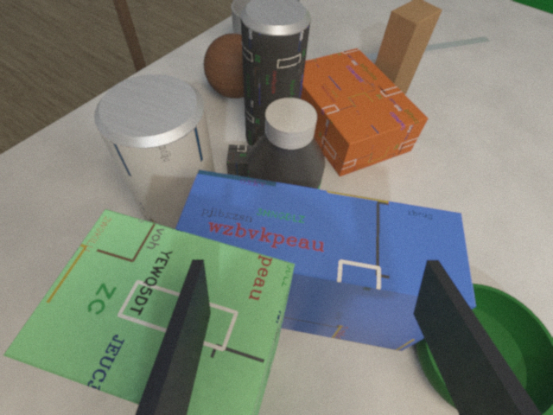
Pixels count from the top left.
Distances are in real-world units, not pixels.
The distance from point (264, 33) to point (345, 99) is 12.0 centimetres.
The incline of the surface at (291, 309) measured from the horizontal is 90°.
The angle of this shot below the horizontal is 56°.
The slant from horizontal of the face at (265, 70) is 90°.
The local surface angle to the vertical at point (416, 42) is 0°.
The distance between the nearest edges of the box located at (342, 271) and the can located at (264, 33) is 11.1 centimetres.
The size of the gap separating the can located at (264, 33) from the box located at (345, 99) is 1.4 centimetres.
